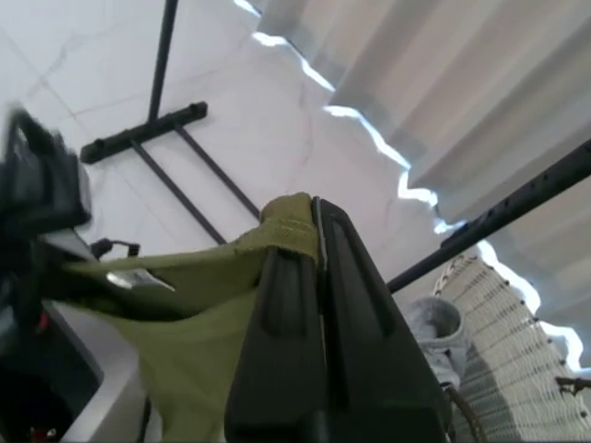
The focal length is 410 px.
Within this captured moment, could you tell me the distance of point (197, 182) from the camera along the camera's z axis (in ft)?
3.672

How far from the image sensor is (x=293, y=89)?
58.30 inches

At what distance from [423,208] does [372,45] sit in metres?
0.574

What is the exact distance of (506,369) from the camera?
76.3 cm

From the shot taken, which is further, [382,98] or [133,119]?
[382,98]

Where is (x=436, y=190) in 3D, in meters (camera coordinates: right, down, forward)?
(0.488, -0.107, 1.428)

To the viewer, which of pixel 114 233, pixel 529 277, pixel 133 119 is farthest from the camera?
pixel 529 277

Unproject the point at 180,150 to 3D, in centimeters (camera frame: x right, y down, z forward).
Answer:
(-33.1, -20.4, 114.8)

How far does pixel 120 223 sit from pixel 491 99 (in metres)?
1.078

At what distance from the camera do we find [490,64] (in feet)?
3.820

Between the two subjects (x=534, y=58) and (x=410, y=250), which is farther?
(x=410, y=250)

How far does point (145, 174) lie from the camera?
1.066 meters

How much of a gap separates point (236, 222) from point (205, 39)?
746 mm

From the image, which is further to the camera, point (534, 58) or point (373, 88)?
point (373, 88)

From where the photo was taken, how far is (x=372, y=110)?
4.838 feet

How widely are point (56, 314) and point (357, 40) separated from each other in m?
1.227

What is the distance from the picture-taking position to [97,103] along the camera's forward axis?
3.672 ft

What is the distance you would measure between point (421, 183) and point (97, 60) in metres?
1.117

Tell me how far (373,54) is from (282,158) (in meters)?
0.463

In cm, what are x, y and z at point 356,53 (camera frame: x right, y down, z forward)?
(20.6, -57.8, 139.3)

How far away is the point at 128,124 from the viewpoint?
112.4cm

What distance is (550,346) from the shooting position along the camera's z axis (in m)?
0.693

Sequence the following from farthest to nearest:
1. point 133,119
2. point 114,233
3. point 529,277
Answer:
point 529,277, point 133,119, point 114,233
